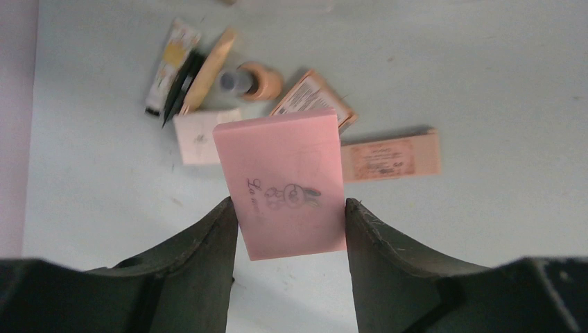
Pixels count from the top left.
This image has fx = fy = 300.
Quick one: depth of the pink palette located at (281,184)? Reply in plain English.
Looks like 12.9 centimetres.
How far is the loose makeup located at (209,76) from me, looking through this camera? Reply in plain English.
Roughly 33.3 centimetres from the viewpoint.
is the point at (310,304) behind the point at (198,297) depth-wise
Yes
Which object, the point at (572,125) or the point at (11,234), has more distance to the camera? Reply in plain English.
The point at (11,234) is the farther one.
